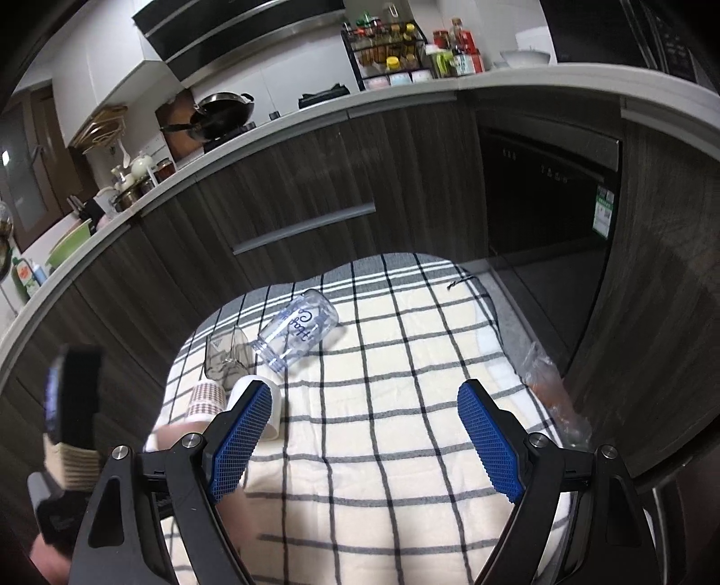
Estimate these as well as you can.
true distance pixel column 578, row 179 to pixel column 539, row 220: 0.212 metres.
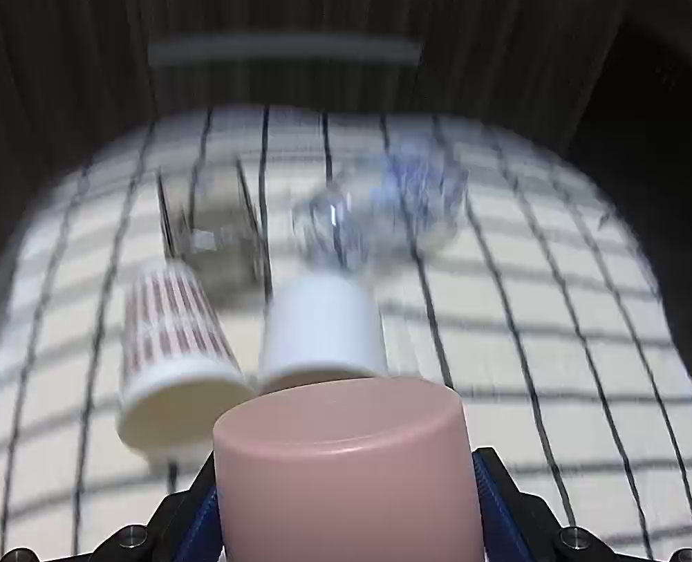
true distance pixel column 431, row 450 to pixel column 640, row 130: 0.865 metres.
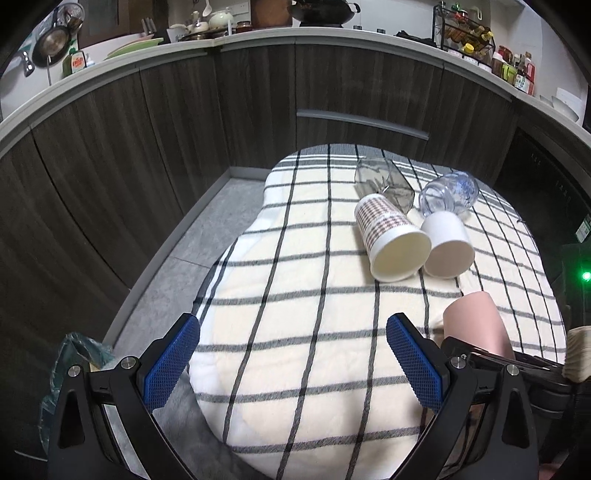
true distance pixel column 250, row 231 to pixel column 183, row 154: 0.742 metres.
